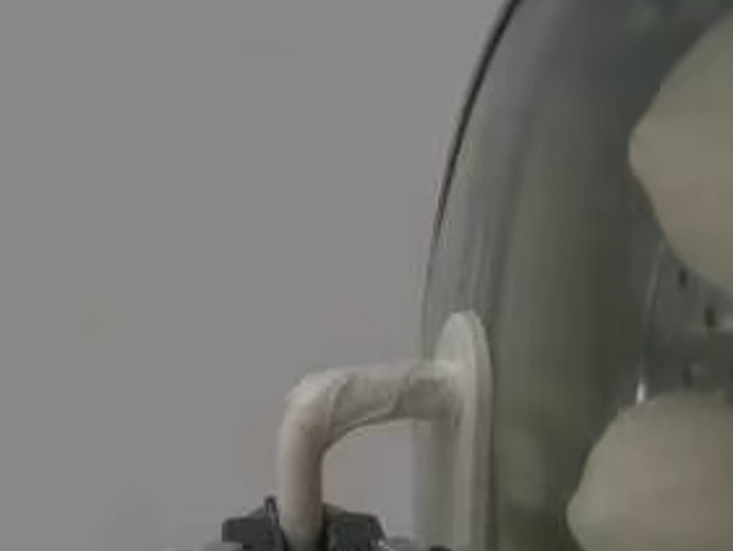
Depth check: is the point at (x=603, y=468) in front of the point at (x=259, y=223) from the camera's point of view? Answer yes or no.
Yes

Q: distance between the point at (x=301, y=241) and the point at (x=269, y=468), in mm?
132

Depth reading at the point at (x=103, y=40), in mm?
490

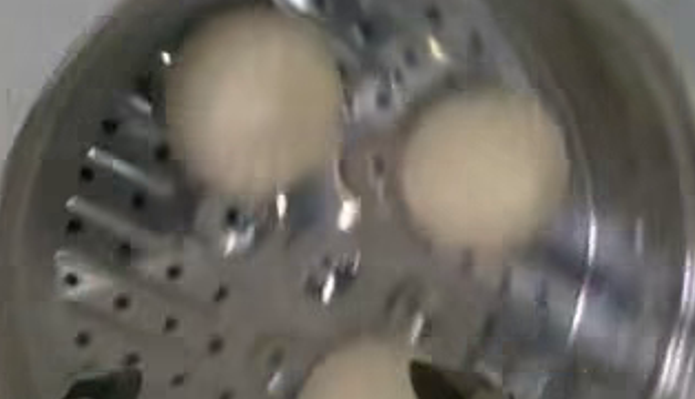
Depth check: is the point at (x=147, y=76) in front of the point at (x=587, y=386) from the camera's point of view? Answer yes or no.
Yes

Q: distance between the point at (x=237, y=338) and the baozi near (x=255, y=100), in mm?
117

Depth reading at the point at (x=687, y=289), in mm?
343

